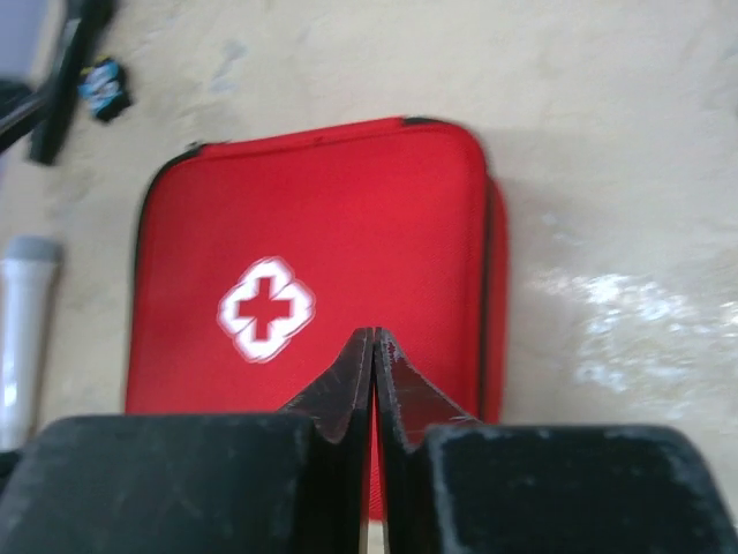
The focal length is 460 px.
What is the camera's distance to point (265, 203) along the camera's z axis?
27.9cm

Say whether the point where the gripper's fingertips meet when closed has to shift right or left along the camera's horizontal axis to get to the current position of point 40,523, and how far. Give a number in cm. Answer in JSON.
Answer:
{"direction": "left", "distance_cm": 2.1}

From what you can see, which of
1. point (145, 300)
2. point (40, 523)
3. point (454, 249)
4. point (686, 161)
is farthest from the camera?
point (145, 300)

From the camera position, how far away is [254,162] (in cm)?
28.8

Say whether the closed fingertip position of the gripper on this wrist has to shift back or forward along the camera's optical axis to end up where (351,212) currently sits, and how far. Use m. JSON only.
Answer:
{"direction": "forward", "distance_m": 0.106}

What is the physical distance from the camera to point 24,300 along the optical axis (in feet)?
1.594

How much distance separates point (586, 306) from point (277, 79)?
33.5cm

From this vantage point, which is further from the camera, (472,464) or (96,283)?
(96,283)

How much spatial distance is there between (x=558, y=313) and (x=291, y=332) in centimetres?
17.6

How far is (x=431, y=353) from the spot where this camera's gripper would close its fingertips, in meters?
0.085

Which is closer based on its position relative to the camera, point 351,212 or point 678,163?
point 351,212

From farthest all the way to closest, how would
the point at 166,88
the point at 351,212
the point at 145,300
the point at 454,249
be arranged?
the point at 166,88, the point at 145,300, the point at 351,212, the point at 454,249

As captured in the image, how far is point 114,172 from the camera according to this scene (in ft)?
1.636

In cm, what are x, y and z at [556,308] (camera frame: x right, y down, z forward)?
(11.9, 1.7, 30.4)

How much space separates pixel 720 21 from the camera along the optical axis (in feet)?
0.937

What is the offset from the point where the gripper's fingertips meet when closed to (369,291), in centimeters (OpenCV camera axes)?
(-0.3, -1.4, 9.7)

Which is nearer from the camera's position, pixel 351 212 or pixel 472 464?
pixel 472 464

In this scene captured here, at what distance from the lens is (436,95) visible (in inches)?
14.05

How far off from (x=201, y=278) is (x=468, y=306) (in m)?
0.175

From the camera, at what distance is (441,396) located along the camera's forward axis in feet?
0.295

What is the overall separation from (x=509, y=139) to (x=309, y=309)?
0.637 feet

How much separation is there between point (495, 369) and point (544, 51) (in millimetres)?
232

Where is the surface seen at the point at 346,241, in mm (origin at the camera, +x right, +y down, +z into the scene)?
(-18, -24, 255)

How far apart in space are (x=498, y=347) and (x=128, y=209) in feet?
1.341

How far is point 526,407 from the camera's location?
0.997 ft

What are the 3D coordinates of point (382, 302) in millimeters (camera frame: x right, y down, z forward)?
(2, 10, 243)

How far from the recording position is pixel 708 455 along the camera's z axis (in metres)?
0.262
